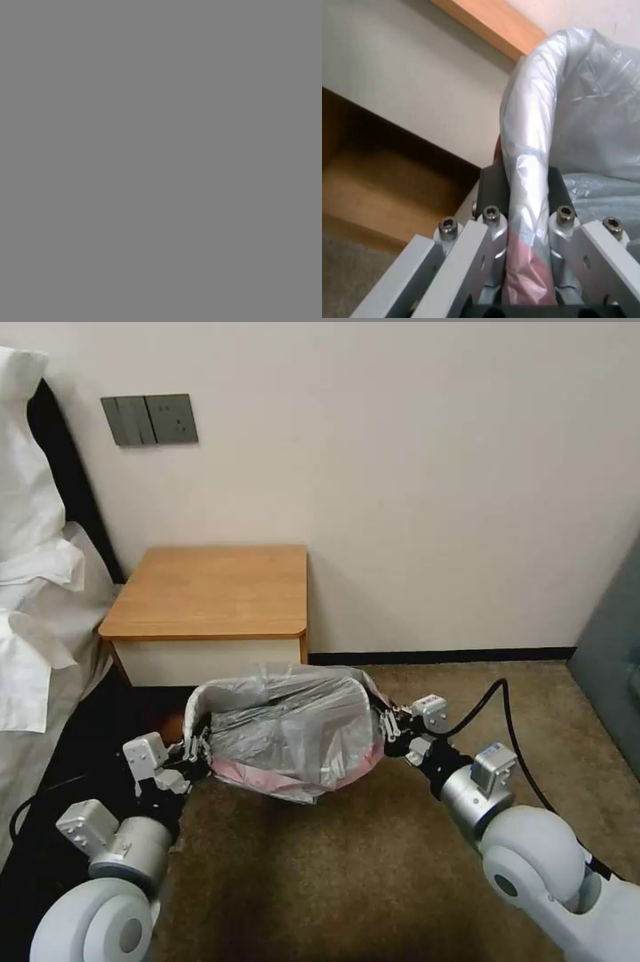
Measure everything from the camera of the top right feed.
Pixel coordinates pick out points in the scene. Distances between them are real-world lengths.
- dist point (341, 43) to point (455, 108): 152 millimetres
- point (440, 87) distance to camera: 301 millimetres
- point (428, 52) z-depth: 280 millimetres
- measured depth of point (455, 108): 315 millimetres
- est. distance point (428, 52) to point (328, 288): 393 millimetres
- point (402, 112) depth estimate: 322 millimetres
- point (341, 43) depth value: 282 millimetres
